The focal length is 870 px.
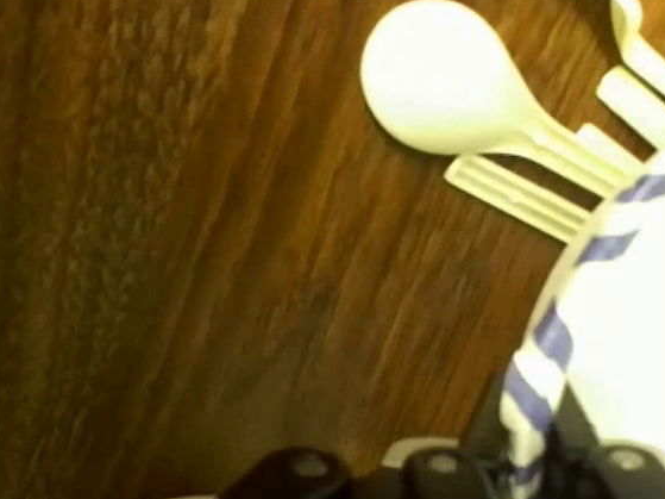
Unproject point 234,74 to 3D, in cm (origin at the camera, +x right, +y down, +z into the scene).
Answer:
(-2.3, -4.1, 21.2)

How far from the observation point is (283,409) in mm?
252

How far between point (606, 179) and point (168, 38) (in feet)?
0.450

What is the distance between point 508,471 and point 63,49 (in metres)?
0.132

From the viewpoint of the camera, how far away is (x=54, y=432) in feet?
0.743

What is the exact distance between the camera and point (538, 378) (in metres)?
0.144

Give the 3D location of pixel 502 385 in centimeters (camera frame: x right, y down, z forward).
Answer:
(3.0, 2.4, 14.9)

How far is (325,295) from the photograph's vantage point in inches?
9.61

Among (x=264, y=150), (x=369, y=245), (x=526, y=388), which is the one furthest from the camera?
(x=369, y=245)

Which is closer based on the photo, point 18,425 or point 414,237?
point 18,425

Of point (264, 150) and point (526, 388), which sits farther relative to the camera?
point (264, 150)

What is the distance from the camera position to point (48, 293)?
213 millimetres

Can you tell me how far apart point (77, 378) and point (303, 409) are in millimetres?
66

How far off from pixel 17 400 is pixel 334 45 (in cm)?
11.9

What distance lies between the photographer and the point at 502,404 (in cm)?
14.4

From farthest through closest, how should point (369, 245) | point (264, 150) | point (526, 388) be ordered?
point (369, 245) → point (264, 150) → point (526, 388)

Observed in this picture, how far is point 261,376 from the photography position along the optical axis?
0.805ft

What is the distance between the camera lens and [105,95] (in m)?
0.202

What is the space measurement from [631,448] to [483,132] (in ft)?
0.405

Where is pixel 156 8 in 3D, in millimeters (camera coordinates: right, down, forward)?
(-39, -53, 199)

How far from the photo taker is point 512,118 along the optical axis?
0.237m

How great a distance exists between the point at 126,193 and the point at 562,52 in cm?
12.5
